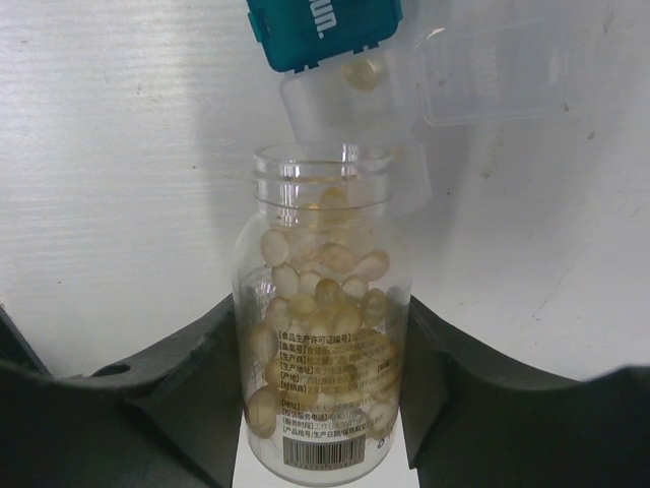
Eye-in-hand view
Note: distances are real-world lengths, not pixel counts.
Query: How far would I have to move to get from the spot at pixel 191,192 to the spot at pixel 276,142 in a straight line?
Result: About 4.3 cm, straight-line.
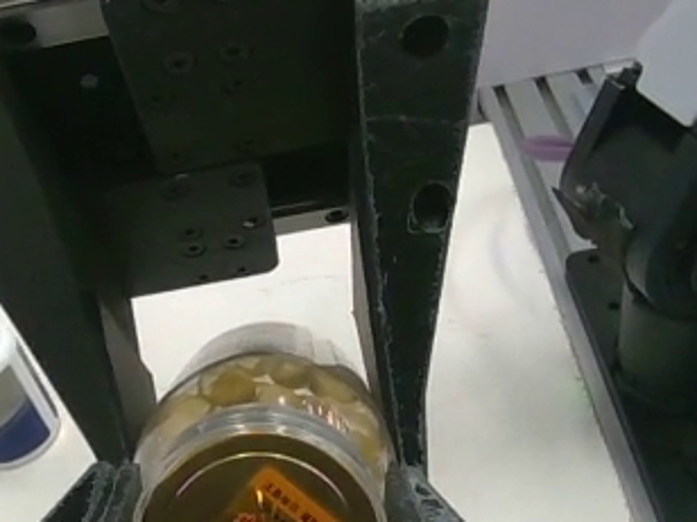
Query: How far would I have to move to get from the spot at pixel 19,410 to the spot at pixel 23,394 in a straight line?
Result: About 0.8 cm, straight-line.
